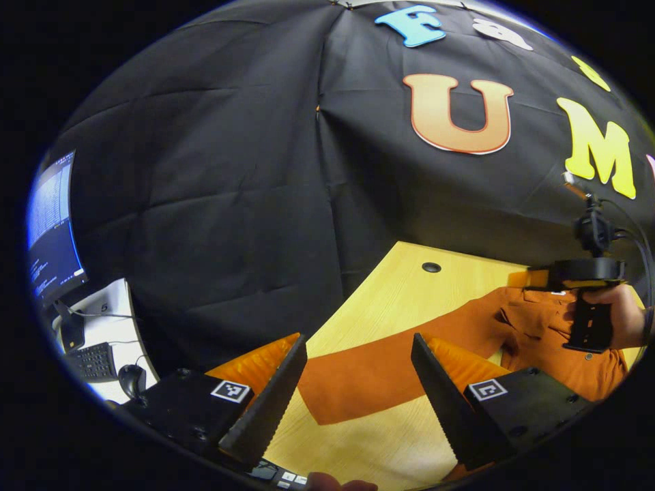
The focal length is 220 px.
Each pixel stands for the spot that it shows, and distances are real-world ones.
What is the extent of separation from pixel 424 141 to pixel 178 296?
2.767 feet

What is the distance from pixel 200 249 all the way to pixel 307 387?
47.8 cm

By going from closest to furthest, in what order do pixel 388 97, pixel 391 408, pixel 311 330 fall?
pixel 391 408
pixel 388 97
pixel 311 330

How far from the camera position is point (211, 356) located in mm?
591

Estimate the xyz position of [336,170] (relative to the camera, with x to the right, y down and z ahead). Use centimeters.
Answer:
(2.0, -26.2, 63.4)

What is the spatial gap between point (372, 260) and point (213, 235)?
1.711 feet

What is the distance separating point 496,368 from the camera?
69 millimetres

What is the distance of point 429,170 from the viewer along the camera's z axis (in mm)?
503

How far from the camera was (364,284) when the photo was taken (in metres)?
0.462

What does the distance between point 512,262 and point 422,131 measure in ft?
1.661

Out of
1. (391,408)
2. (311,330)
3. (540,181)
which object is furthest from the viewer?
(311,330)

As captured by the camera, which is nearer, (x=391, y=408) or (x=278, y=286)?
(x=391, y=408)

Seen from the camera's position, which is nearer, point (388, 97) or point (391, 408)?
point (391, 408)

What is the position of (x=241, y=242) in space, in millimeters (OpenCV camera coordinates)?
(-242, -10, 576)

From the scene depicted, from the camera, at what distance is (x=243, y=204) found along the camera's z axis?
0.555 m

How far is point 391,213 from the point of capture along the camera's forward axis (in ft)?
2.118

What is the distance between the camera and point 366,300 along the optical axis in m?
0.409

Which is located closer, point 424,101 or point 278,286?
point 424,101

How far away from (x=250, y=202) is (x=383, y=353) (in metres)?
0.514

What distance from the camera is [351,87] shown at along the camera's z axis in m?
0.505

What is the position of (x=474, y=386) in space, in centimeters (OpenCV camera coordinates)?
(5.7, 6.7, 5.6)

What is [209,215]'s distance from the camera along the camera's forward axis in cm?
52.0

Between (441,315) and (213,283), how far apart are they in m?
0.579
